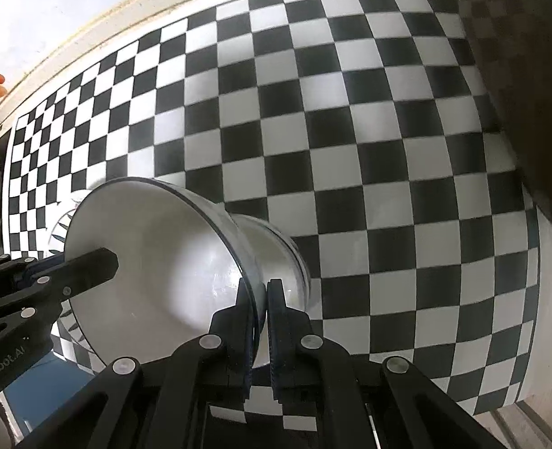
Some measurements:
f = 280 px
the point at (x=366, y=125) or the point at (x=40, y=112) nearer camera ... The point at (x=366, y=125)
measured distance the point at (x=210, y=282) to the point at (x=40, y=112) ... 0.547 m
distance from camera to the point at (x=100, y=38) ... 0.325 m
